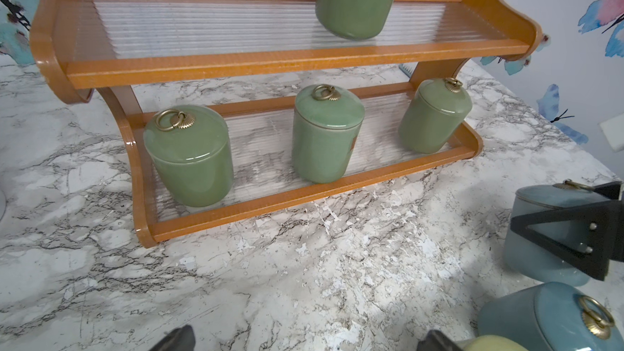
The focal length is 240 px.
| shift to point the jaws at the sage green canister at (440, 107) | 17.9 cm right and 4.9 cm up |
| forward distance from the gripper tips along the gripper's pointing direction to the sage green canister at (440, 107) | 27.1 cm |
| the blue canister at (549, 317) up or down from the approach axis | down |
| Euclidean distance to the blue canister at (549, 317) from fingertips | 23.7 cm |
